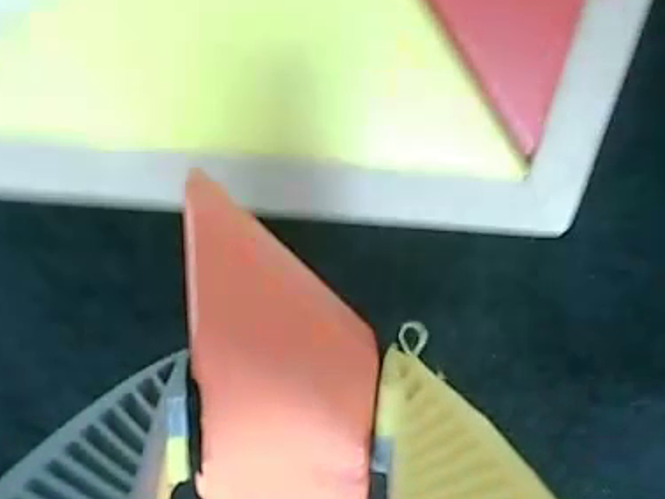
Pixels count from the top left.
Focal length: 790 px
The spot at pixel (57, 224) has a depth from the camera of 132 millimeters.
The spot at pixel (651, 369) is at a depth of 160 millimeters.
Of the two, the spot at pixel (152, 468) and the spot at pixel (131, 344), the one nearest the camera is the spot at pixel (152, 468).
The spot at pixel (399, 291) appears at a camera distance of 145 millimeters.
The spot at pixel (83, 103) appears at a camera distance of 127 millimeters.
